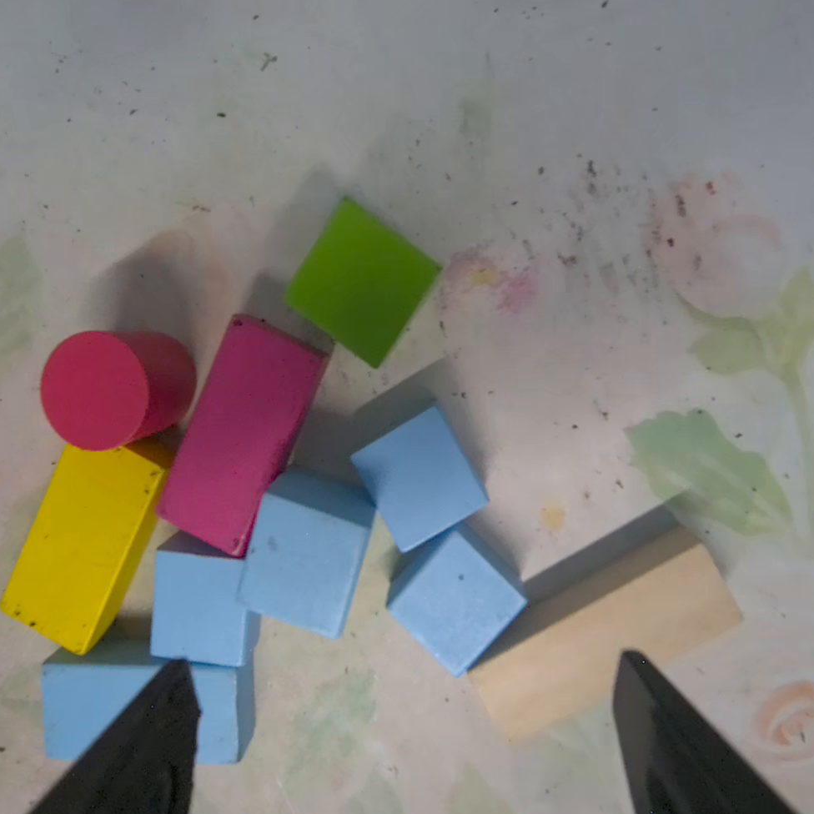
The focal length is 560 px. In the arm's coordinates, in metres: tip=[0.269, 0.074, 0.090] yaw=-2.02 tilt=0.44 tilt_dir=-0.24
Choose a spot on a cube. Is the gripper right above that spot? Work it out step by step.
Cube: pixel (414, 469)
Spot straight below the gripper: (418, 541)
Error right in the picture ≈ -0.002 m
Error up in the picture ≈ 0.019 m
Picture right, in the arm's axes = (cos(yaw), sin(yaw)) = (cos(-2.02), sin(-2.02)) = (-0.434, -0.901)
Picture up, in the arm's axes = (-sin(yaw), cos(yaw)) = (0.901, -0.434)
Move = error right · picture right + error up · picture up = -0.002 · (-0.434, -0.901) + 0.019 · (0.901, -0.434) = (0.018, -0.006) m
Goal = tip + move = (0.269, 0.074) + (0.018, -0.006) = (0.287, 0.068) m
Distance to move = √(0.018² + (-0.006)²) = 0.019 m
Lined up (within 0.02 m)? 0.019 < 0.02, so yes
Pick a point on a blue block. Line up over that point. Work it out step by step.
Blue block: pixel (459, 600)
Spot straight below the gripper: (418, 541)
Error right in the picture ≈ 0.012 m
Error up in the picture ≈ -0.015 m
Picture right, in the arm's axes = (cos(yaw), sin(yaw)) = (cos(-2.02), sin(-2.02)) = (-0.434, -0.901)
Picture up, in the arm's axes = (-sin(yaw), cos(yaw)) = (0.901, -0.434)
Move = error right · picture right + error up · picture up = 0.012 · (-0.434, -0.901) + (-0.015) · (0.901, -0.434) = (-0.019, -0.004) m
Goal = tip + move = (0.269, 0.074) + (-0.019, -0.004) = (0.250, 0.070) m
Distance to move = √((-0.019)² + (-0.004)²) = 0.019 m
Lined up to begin with (within 0.02 m)? 0.019 < 0.02, so yes
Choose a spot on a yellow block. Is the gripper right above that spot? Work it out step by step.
Yellow block: pixel (92, 528)
Spot straight below the gripper: (418, 541)
Error right in the picture ≈ -0.095 m
Error up in the picture ≈ 0.001 m
Picture right, in the arm's axes = (cos(yaw), sin(yaw)) = (cos(-2.02), sin(-2.02)) = (-0.434, -0.901)
Picture up, in the arm's axes = (-sin(yaw), cos(yaw)) = (0.901, -0.434)
Move = error right · picture right + error up · picture up = -0.095 · (-0.434, -0.901) + 0.001 · (0.901, -0.434) = (0.042, 0.085) m
Goal = tip + move = (0.269, 0.074) + (0.042, 0.085) = (0.311, 0.159) m
Distance to move = √(0.042² + 0.085²) = 0.095 m
Lined up (within 0.02 m)? 0.095 ≥ 0.02, so no
